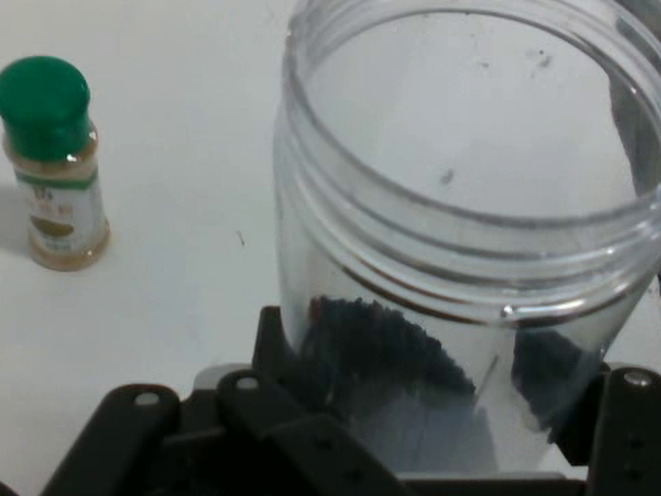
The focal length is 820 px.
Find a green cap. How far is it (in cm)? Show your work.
Pixel: (41, 92)
Edge pixels: (41, 56), (41, 160)
Apparent size = 160 - 56 = 104 px
Actual size: about 4.1 cm
Distance from the camera = focal length * actual size / apparent size = 820 * 4.1 / 104 = 32.3 cm
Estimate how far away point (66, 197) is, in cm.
35.3
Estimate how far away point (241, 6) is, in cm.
51.7
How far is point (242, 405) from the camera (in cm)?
13.7
